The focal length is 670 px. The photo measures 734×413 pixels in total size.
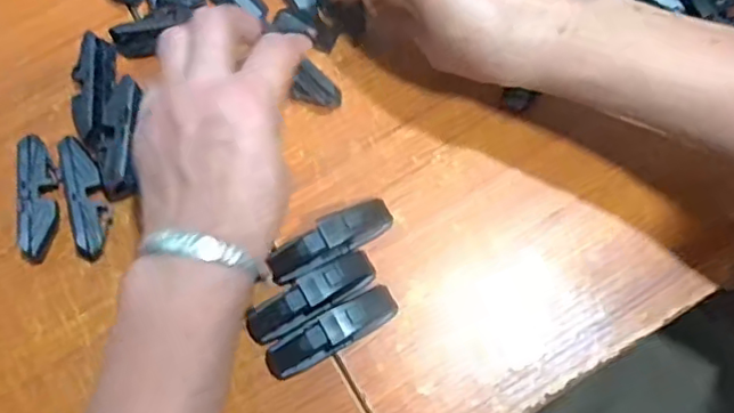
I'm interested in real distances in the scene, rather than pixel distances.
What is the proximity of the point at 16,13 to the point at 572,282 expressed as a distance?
0.394m

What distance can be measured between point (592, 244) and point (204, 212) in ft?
0.732

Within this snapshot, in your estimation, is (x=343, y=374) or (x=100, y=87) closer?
(x=343, y=374)

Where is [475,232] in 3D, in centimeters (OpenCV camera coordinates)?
(6.4, 1.5, 39.3)

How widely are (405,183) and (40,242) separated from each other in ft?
0.703

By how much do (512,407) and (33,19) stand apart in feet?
1.270

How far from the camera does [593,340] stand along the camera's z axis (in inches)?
14.88

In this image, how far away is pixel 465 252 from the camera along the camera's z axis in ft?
1.279

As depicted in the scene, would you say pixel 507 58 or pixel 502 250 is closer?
pixel 507 58

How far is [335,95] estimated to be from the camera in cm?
40.3

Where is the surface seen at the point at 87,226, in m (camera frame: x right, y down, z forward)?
(-0.160, 0.011, 0.383)

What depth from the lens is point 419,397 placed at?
1.206 ft

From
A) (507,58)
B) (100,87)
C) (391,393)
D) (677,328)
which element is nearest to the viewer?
(507,58)

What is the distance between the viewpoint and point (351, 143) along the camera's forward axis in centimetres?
41.3

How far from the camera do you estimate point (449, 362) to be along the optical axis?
374 millimetres

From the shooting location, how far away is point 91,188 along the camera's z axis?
1.299 feet

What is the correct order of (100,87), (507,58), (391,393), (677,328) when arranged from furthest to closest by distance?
(677,328) > (100,87) > (391,393) > (507,58)

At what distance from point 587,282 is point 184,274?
228 millimetres

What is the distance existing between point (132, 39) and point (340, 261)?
19.6cm

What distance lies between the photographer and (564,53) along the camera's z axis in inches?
12.81

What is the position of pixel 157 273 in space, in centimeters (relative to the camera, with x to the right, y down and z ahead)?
(-9.2, 2.9, 29.3)

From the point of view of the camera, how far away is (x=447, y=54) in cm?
34.5

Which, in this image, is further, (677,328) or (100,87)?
(677,328)
